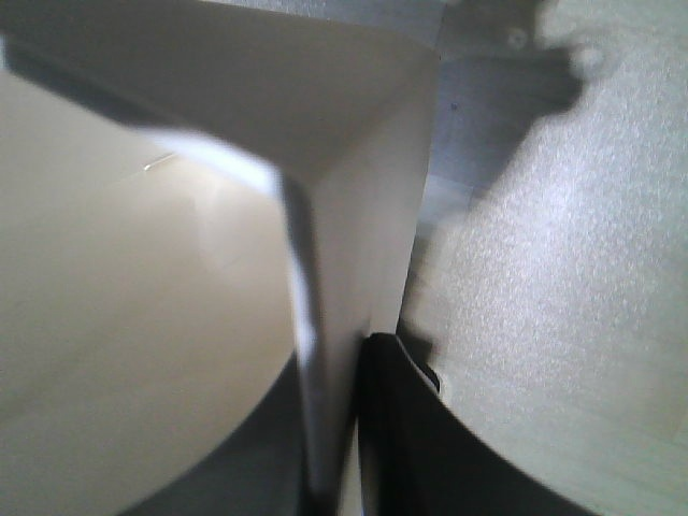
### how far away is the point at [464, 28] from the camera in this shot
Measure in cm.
61.2cm

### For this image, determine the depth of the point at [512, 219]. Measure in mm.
638mm

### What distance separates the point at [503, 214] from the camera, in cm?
64.0cm

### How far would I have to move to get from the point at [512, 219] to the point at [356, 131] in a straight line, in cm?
58.4cm

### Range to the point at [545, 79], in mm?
599mm

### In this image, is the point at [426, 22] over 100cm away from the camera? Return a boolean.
False

